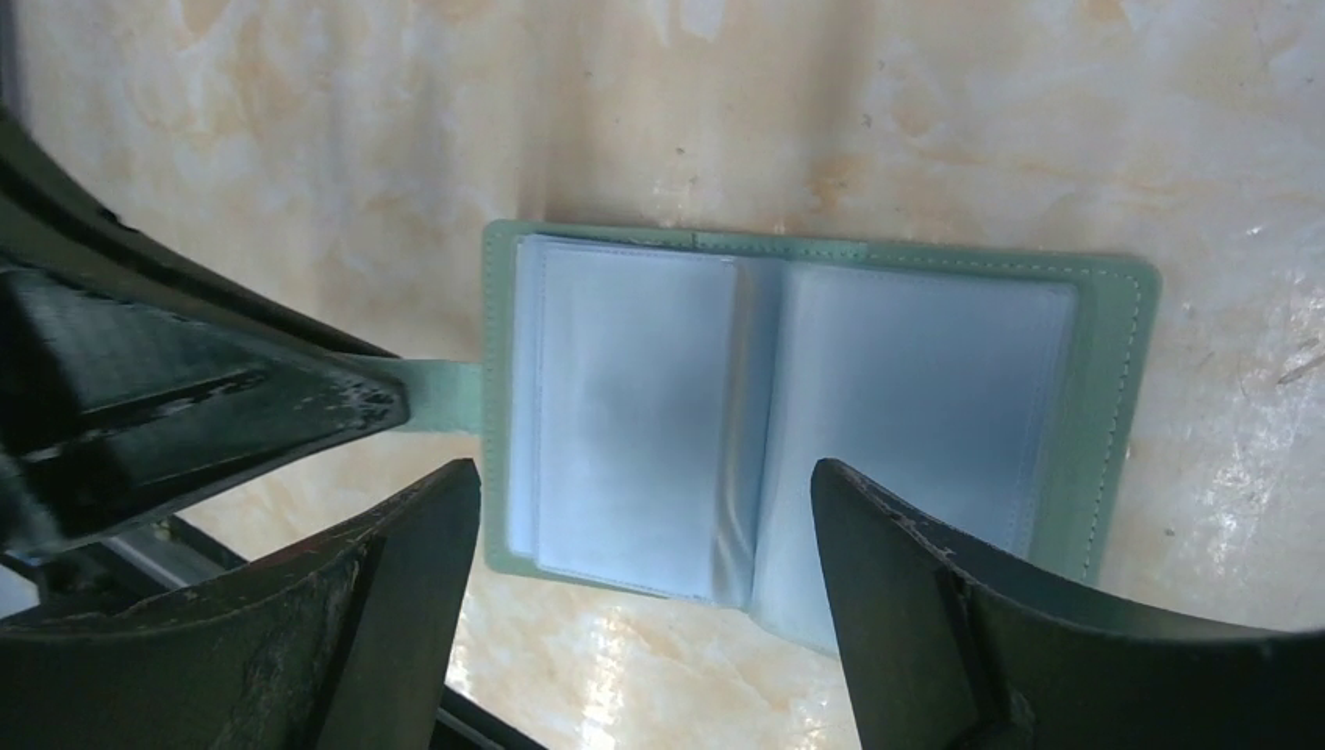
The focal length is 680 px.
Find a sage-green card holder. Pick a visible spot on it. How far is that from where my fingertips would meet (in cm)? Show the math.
Where the fingertips would meet: at (644, 473), depth ≈ 14.9 cm
Sage-green card holder: at (710, 358), depth ≈ 17.0 cm
Forward = object depth - fingertip depth = 17.0 - 14.9 = 2.1 cm
Right of the fingertips ≈ 1.6 cm
Down from the fingertips ≈ -2.6 cm
Total distance = sqrt(forward^2 + right^2 + down^2) = sqrt(2.1^2 + 1.6^2 + (-2.6)^2) = 3.7 cm
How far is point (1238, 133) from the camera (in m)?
0.124
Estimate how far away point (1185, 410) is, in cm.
13.6
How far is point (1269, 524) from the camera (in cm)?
13.3
